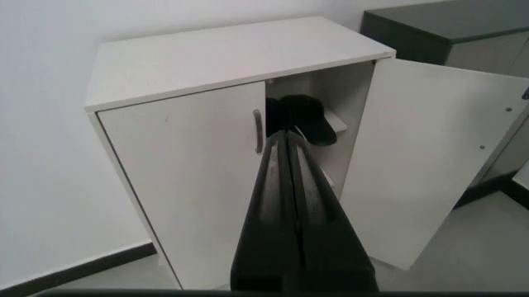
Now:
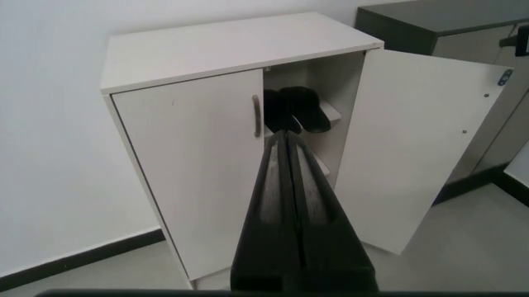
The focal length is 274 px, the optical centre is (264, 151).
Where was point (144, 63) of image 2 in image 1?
[134, 75]
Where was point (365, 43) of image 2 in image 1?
[375, 52]
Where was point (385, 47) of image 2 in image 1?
[397, 56]
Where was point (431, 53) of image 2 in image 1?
[445, 60]
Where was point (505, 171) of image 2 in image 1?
[513, 179]
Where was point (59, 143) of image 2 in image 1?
[47, 156]
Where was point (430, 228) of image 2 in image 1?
[437, 239]
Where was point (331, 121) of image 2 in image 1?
[337, 132]
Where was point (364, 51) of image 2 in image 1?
[374, 61]
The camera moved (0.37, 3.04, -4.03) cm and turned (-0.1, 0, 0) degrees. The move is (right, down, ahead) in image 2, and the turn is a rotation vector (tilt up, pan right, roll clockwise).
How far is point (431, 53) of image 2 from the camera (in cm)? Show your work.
Same point in image 1: (445, 60)
Lens distortion: small
With the camera's turn undone = (445, 60) rotated by (0.1, 0, 0) degrees = (445, 59)
Parallax in x = 445 − 431 = 14 px
Pixels from centre = 445 − 264 = 181 px
Depth = (focal length × move right − pixels from centre × move ahead) / parallax = (274 × 0.37 − 181 × (-4.03)) / 14 = (101.38 − (-729.43)) / 14 = 830.81 / 14 = 59.3 cm
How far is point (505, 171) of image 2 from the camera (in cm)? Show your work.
Same point in image 1: (513, 179)
Lens distortion: small
With the camera's turn undone = (513, 179) rotated by (0.1, 0, 0) degrees = (513, 179)
Parallax in x = 513 − 505 = 8 px, too small to triangulate
Estimated depth ≈ 130.5 cm
